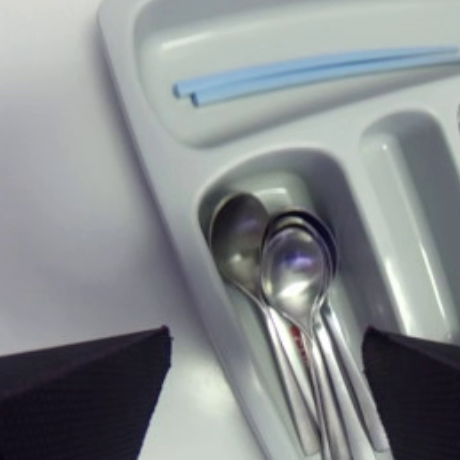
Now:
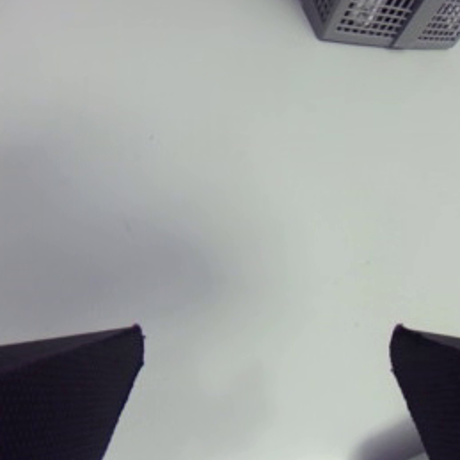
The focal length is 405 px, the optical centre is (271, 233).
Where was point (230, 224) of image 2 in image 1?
out of view
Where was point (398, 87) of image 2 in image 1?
out of view
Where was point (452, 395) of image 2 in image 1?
on the gripper
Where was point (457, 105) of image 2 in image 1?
out of view
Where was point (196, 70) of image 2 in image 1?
out of view
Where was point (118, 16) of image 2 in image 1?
out of view
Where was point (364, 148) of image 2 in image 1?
out of view
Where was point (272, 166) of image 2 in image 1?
out of view
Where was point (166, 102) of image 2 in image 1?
out of view
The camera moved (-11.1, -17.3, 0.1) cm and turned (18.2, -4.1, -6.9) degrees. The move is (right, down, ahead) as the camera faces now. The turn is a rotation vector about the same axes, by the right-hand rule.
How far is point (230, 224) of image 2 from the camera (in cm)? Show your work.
In image 1: out of view, so can't triangulate
Estimated depth ≈ 22.0 cm
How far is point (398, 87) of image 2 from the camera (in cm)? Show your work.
In image 1: out of view, so can't triangulate
Estimated depth ≈ 28.9 cm
